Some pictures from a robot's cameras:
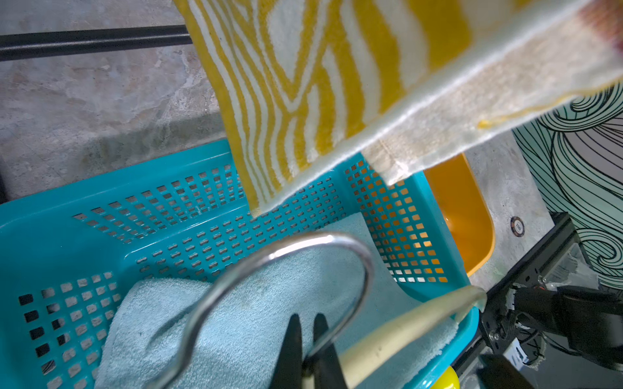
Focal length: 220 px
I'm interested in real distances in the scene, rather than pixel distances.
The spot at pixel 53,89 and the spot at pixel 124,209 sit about 18.2 cm from each other.
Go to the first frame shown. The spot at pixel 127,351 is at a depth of 18.6 cm.
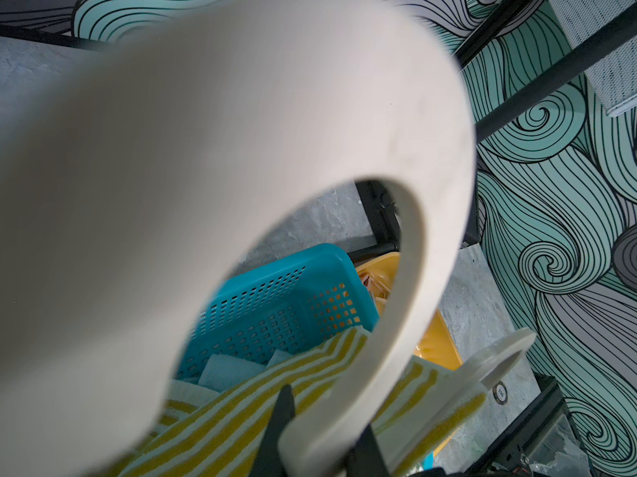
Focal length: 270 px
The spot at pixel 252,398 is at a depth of 24.4 cm.
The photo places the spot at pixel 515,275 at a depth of 64.9 cm.
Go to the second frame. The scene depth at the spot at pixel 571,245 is 55.6 cm.
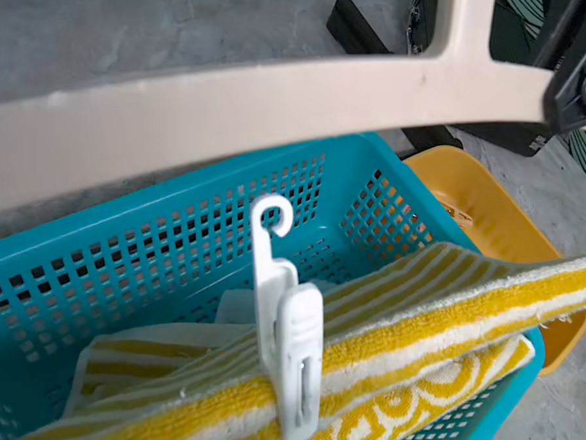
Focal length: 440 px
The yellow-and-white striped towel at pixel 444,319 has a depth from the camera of 15.1 cm.
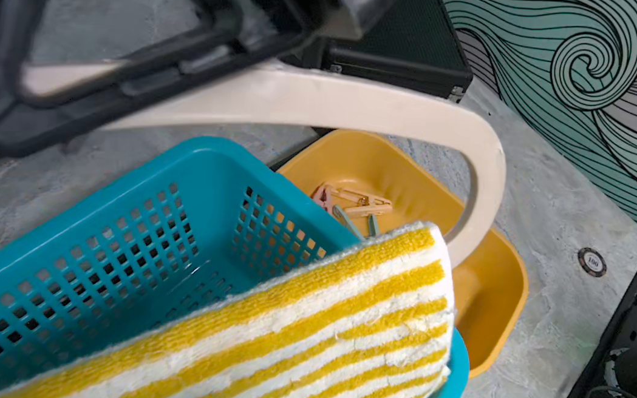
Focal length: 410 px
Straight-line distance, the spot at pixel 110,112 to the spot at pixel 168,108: 1.4 cm.
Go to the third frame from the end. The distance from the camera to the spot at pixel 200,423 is 23.5 cm.
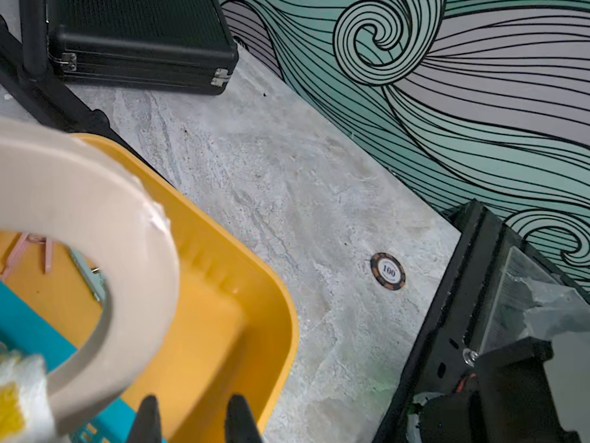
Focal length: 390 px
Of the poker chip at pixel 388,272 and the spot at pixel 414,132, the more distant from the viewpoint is the spot at pixel 414,132.
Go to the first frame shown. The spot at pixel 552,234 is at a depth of 50.2 cm.
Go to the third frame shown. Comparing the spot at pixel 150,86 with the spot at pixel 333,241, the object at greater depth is the spot at pixel 333,241.
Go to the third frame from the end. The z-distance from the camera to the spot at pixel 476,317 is 15.3 cm.
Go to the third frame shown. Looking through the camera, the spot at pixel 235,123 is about 8.7 cm away.
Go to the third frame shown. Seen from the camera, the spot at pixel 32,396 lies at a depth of 32.9 cm.
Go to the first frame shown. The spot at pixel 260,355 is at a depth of 21.1 cm.
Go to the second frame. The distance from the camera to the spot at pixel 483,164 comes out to 67.0 cm.
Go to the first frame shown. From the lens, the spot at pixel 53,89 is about 23.3 cm away.
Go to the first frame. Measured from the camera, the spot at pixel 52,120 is 22.8 cm away.
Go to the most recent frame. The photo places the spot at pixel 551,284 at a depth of 56.7 cm.
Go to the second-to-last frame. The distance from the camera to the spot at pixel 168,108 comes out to 12.2 cm.
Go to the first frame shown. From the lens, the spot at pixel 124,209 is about 17.4 cm away.
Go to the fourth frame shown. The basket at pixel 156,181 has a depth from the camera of 31.2 cm.
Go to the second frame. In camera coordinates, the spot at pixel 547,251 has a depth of 59.0 cm.
